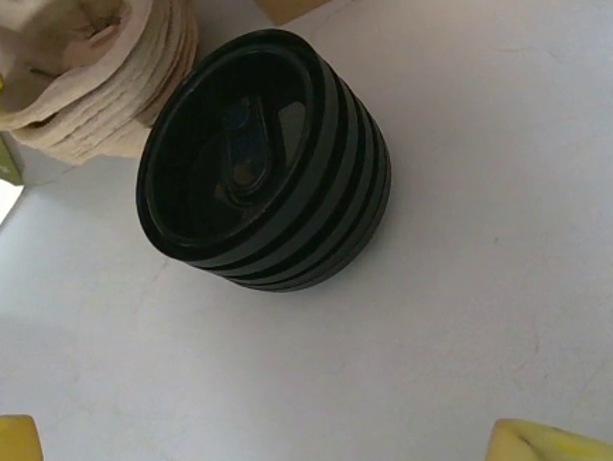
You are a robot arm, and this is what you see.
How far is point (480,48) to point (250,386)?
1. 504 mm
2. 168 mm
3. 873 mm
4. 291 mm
2
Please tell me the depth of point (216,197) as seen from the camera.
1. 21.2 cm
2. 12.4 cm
1
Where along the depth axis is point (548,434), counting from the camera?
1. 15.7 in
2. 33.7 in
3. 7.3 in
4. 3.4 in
4
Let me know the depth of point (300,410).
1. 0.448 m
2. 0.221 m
2
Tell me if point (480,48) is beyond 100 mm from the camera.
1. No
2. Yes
2
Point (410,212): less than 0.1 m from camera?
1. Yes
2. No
2
